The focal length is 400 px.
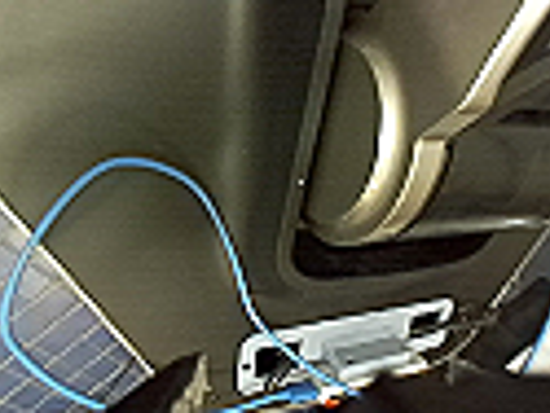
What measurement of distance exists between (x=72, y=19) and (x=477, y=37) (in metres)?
0.17

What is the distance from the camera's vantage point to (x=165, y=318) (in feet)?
0.82

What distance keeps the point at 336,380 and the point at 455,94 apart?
231 mm

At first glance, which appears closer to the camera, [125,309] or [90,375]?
[125,309]

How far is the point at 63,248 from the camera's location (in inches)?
8.06

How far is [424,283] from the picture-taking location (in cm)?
35.4

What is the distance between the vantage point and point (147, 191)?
21.7 cm

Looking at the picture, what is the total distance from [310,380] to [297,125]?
8.10 inches

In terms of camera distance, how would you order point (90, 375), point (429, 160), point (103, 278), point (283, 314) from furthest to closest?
point (90, 375)
point (283, 314)
point (103, 278)
point (429, 160)

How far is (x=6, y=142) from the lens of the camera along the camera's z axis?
181mm

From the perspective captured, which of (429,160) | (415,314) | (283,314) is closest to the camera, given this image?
(429,160)

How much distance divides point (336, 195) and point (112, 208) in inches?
4.79

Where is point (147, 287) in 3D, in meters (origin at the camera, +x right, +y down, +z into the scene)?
(-0.078, 0.050, 0.236)

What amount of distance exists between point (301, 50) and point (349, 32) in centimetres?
2.5

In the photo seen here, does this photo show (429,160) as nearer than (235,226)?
Yes

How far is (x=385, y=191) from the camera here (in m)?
0.19

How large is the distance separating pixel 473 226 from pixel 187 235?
164 millimetres

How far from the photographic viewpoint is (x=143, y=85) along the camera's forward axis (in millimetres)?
204

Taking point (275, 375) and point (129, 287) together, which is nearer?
point (129, 287)

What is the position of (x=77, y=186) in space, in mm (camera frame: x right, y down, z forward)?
(-90, -9, 175)

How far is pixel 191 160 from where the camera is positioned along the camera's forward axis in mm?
226

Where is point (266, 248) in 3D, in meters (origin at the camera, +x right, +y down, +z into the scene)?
(-0.006, 0.026, 0.247)

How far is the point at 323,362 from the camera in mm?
325
